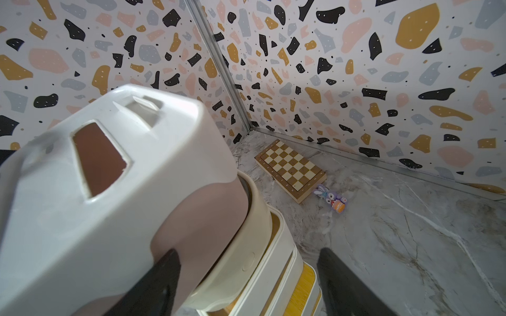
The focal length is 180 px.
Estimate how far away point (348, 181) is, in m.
0.524
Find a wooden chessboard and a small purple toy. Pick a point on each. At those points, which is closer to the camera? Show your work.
Wooden chessboard: at (296, 173), depth ≈ 57.0 cm
Small purple toy: at (334, 199), depth ≈ 47.8 cm
Compare the depths: 47.8 < 57.0
Closer: small purple toy
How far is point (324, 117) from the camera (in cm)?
58.0
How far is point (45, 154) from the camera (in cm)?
12.8
